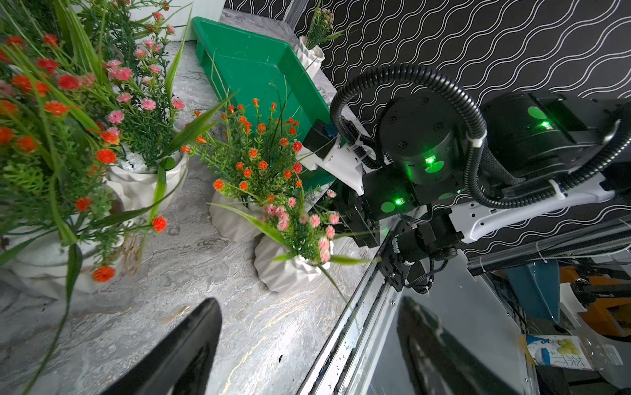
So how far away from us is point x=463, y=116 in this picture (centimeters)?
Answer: About 14.8 centimeters
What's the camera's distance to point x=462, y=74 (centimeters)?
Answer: About 57.8 centimeters
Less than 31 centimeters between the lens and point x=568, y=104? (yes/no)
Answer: Yes
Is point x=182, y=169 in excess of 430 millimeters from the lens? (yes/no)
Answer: No
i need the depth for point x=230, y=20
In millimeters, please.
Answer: About 579 millimeters
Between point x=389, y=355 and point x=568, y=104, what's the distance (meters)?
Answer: About 0.404 meters
